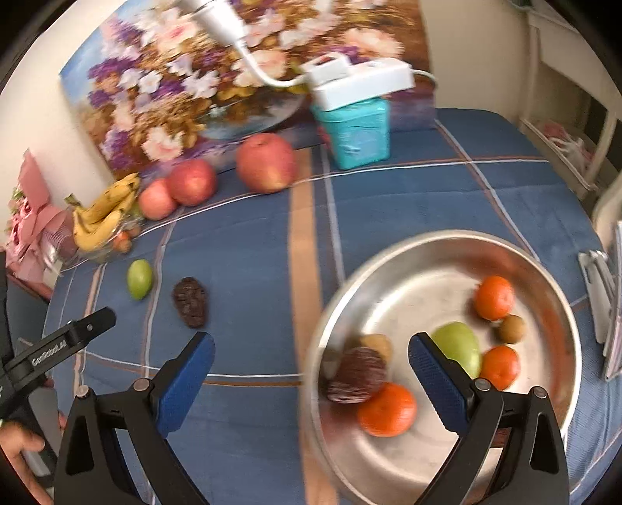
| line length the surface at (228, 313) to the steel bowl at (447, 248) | 21.0 centimetres |
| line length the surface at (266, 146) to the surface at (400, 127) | 20.6 centimetres |
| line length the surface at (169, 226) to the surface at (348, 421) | 35.0 centimetres |
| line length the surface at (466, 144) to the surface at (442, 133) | 4.3 centimetres |
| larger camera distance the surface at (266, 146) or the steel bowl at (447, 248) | the surface at (266, 146) |
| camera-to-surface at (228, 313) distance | 22.2 centimetres |
